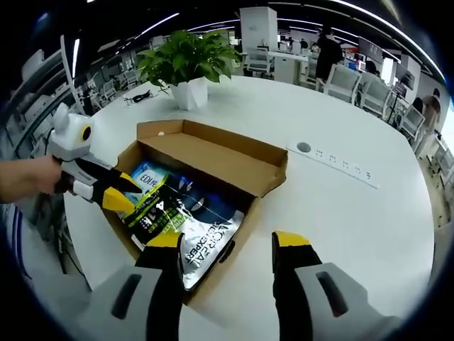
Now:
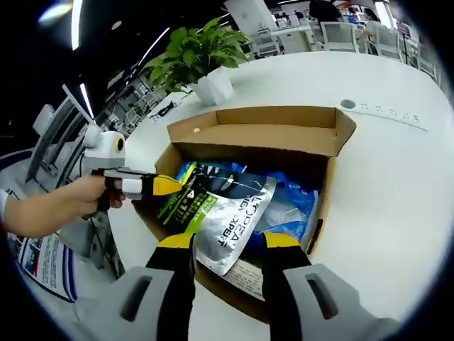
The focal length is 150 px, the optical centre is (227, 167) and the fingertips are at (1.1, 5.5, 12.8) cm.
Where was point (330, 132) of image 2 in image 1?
[274, 171]
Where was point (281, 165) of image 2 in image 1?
[220, 189]
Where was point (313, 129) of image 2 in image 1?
[260, 163]
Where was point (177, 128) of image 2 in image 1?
[145, 128]
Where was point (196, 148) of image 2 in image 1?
[156, 153]
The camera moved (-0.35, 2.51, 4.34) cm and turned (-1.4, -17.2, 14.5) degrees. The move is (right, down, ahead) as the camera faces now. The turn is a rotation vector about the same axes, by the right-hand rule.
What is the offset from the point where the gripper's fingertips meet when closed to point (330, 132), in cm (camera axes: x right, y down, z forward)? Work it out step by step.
Same point in image 1: (274, 171)
Lens distortion: too large to triangulate
Depth by eye ≈ 19.4 cm
Right of the camera ≈ 16.5 cm
Down from the camera ≈ -5.7 cm
From the fingertips = (right, down, depth) − fingertips = (16.5, -5.7, 19.4) − (1.1, 5.5, 12.8) = (15.4, -11.2, 6.6) cm
Between the fingers? no
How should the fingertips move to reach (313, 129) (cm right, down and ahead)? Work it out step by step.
Same point in image 1: (260, 163)
Lens distortion: too large to triangulate
Depth by eye ≈ 22.5 cm
Right of the camera ≈ 14.9 cm
Down from the camera ≈ -6.7 cm
From the fingertips = (right, down, depth) − fingertips = (14.9, -6.7, 22.5) − (1.1, 5.5, 12.8) = (13.8, -12.2, 9.7) cm
Between the fingers? no
